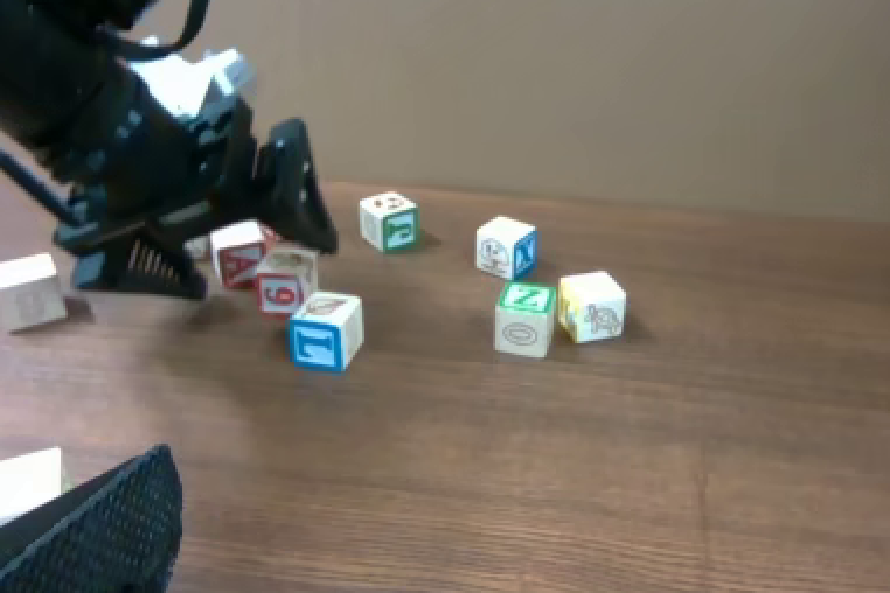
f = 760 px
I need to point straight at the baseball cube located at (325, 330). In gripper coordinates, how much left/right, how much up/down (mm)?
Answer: left: 121 mm and down: 150 mm
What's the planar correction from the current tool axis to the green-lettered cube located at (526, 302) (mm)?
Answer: left: 15 mm and down: 151 mm
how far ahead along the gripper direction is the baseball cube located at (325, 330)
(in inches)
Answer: about 10.6 in
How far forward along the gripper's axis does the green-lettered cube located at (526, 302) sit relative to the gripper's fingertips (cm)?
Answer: about 30.2 cm
